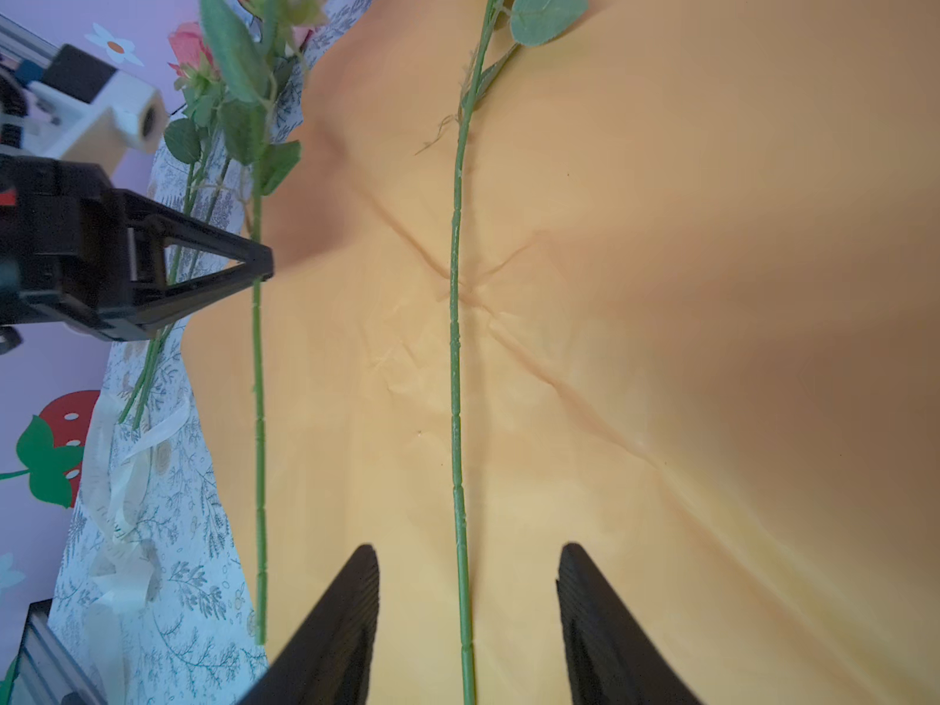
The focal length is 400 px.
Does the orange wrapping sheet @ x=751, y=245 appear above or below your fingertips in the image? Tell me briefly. In the image, the orange wrapping sheet @ x=751, y=245 is above the fingertips.
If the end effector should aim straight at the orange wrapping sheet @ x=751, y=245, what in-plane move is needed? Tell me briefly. Roughly 4.9 inches right and 1.8 inches up.
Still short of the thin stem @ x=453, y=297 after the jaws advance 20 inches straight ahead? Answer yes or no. No.
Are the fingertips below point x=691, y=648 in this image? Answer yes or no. No.
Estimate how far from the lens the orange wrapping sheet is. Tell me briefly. Maybe 6.7 inches.
